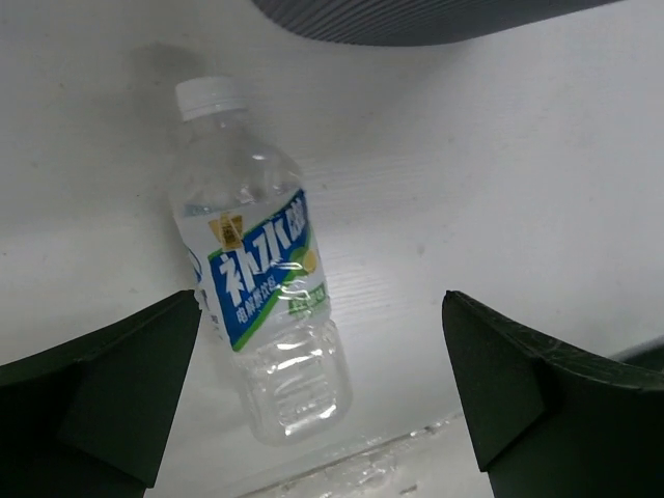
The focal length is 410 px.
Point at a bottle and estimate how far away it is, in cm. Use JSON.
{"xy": [239, 197], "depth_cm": 18.2}
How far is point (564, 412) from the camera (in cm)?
7.0
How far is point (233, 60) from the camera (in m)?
0.226
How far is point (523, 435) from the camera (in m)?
0.086
